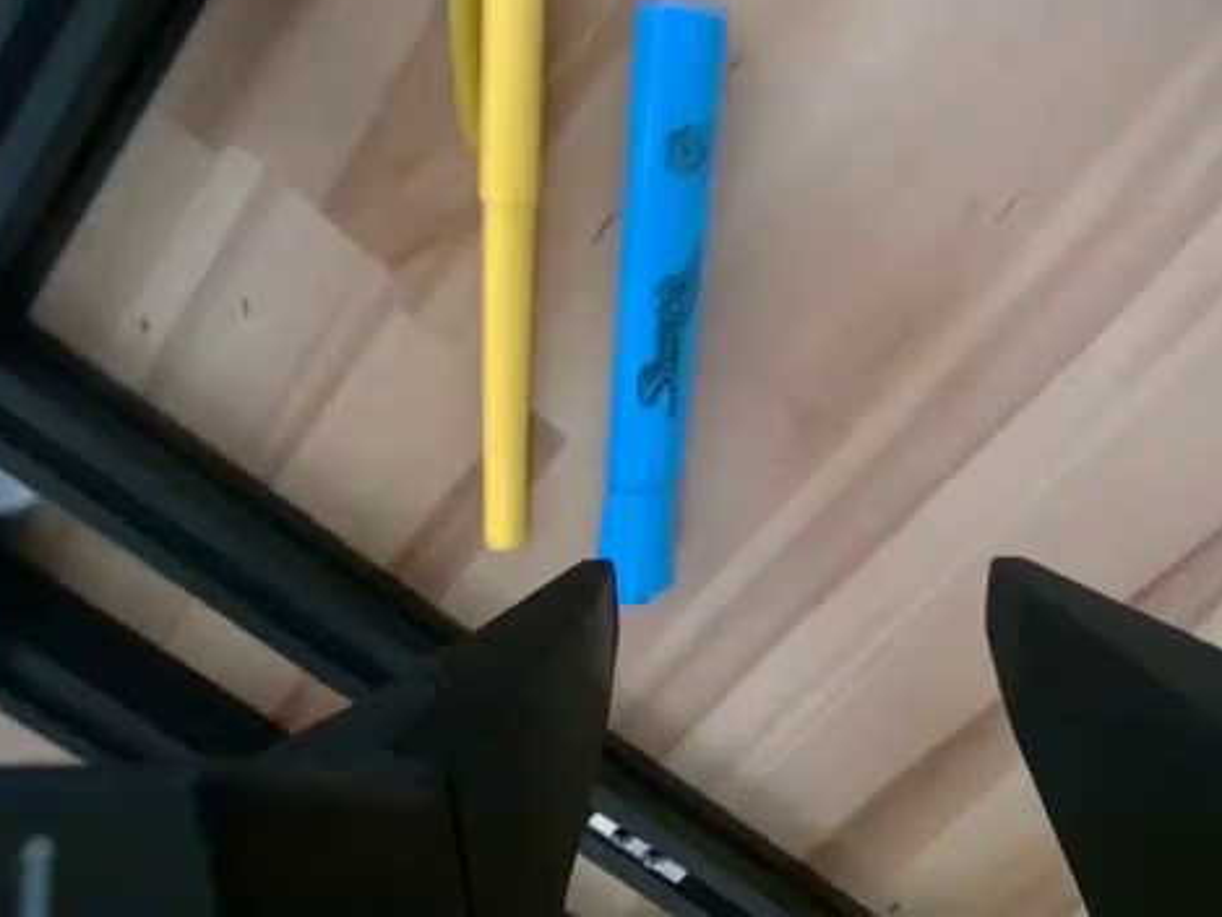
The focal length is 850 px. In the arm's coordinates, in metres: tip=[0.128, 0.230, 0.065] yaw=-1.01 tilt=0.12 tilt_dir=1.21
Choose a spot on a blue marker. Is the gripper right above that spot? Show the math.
Blue marker: at (663, 290)
Going straight down, the gripper lands at: (807, 449)
Gap right in the picture ≈ -0.029 m
Gap up in the picture ≈ 0.036 m
Picture right, in the arm's axes = (cos(yaw), sin(yaw)) = (cos(-1.01), sin(-1.01)) = (0.532, -0.847)
Picture up, in the arm's axes = (-sin(yaw), cos(yaw)) = (0.847, 0.532)
Move = gap right × picture right + gap up × picture up = -0.029 × (0.532, -0.847) + 0.036 × (0.847, 0.532) = (0.015, 0.044) m
New position = tip + move = (0.128, 0.230) + (0.015, 0.044) = (0.143, 0.274) m
Length of the move = √(0.015² + 0.044²) = 0.046 m
Lined up (within 0.02 m)? 0.046 ≥ 0.02, so no
